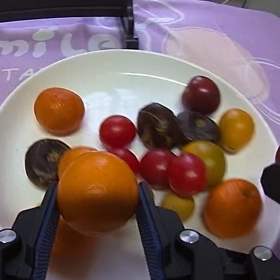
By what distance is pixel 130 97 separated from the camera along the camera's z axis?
256 millimetres

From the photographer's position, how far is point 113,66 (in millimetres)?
263

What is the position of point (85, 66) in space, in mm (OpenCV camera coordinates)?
(-56, -77, 251)

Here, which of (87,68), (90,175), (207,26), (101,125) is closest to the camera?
(90,175)

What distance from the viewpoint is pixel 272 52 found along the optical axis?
0.374 meters

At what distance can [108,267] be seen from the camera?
15.3 cm

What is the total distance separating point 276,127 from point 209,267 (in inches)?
10.01

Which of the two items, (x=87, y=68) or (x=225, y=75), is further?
(x=225, y=75)

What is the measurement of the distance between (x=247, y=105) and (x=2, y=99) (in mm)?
256

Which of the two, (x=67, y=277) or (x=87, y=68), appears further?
(x=87, y=68)

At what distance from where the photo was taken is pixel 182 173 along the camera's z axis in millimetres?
158

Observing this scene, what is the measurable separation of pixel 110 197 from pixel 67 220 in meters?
0.023

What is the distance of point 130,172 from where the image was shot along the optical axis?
0.362ft

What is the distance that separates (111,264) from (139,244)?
0.081 feet

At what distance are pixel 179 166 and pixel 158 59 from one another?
6.05 inches

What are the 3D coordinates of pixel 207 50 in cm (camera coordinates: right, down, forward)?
(10.1, -12.5, 33.6)

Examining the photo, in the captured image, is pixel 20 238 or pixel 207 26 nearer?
pixel 20 238

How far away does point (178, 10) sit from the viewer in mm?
406

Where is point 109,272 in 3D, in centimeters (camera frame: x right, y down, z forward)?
(-1.7, 8.9, 15.1)

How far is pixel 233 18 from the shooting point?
0.426 meters

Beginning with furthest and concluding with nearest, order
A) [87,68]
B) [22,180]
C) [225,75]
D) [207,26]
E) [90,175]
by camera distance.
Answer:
[207,26] > [225,75] > [87,68] > [22,180] > [90,175]

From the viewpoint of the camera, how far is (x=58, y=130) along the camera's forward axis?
0.203 m

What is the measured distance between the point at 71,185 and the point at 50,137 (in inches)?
4.91
